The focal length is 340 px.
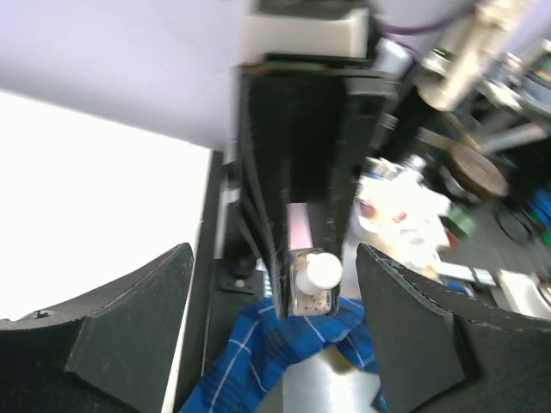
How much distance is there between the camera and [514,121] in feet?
8.433

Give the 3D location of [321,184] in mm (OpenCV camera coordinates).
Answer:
(26, -16, 199)

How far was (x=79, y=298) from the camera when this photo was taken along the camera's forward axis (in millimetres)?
87

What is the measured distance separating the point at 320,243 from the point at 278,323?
0.342 m

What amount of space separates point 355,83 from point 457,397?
0.429 ft

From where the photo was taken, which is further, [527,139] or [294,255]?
[527,139]

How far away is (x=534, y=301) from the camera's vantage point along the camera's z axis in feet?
2.676

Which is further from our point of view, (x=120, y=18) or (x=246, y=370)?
(x=120, y=18)

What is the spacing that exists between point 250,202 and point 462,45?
183.8 cm

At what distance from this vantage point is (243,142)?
7.09 inches

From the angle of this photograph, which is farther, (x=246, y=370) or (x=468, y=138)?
(x=468, y=138)

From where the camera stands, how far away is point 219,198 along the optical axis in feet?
2.370

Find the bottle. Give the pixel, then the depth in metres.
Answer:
(312, 284), 0.167 metres

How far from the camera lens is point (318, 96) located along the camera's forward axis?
6.37 inches

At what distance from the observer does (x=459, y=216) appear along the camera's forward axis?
2.069 meters

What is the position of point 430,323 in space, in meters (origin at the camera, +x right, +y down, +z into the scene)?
(0.036, 0.026, 0.078)

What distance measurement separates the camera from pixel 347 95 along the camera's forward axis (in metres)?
0.158

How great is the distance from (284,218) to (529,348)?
0.136 meters
